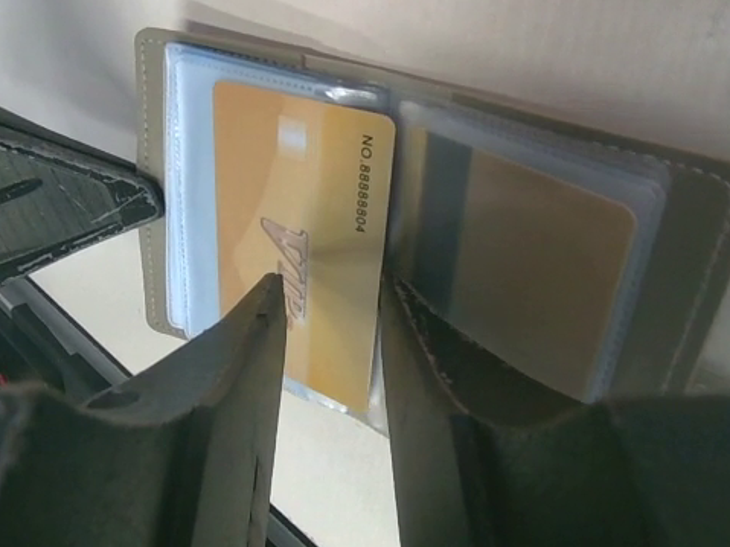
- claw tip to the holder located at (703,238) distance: 8 centimetres
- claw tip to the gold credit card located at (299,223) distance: 2 centimetres
